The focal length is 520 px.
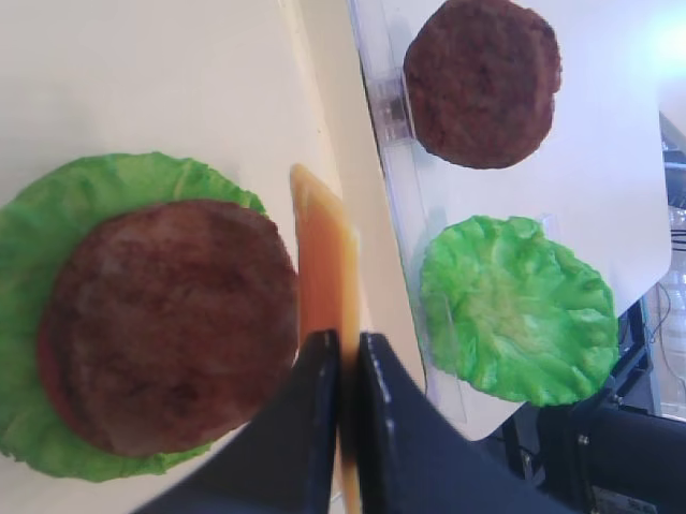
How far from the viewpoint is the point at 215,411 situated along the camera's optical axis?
195 millimetres

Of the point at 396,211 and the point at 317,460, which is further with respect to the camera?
the point at 396,211

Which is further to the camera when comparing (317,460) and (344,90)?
(344,90)

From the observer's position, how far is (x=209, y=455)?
23.7 centimetres

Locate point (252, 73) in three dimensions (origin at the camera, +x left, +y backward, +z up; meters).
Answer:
(0.043, -0.245, 0.087)

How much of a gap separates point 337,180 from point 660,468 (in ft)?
1.160

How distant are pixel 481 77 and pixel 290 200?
0.117m

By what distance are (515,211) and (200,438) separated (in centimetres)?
28.8

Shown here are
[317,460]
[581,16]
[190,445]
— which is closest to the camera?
[317,460]

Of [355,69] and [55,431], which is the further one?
[355,69]

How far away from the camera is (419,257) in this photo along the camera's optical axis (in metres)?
0.328

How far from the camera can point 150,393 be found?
181 mm

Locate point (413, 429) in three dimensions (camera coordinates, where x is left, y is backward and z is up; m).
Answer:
(-0.010, -0.079, -0.025)

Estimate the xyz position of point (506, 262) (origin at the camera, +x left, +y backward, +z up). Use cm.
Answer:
(-9.3, -30.0, -0.3)

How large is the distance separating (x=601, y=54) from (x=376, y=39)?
0.909 feet

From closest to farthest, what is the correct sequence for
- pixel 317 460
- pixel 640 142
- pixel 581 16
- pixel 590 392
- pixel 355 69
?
pixel 317 460 → pixel 355 69 → pixel 590 392 → pixel 581 16 → pixel 640 142

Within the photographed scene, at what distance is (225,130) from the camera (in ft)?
0.782

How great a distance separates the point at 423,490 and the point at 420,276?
0.854ft

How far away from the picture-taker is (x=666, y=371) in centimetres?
232.6

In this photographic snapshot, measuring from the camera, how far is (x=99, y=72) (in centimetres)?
20.4

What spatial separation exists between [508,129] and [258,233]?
143 mm

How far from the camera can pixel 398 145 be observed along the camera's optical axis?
12.22 inches

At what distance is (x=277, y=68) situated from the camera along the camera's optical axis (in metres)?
0.254
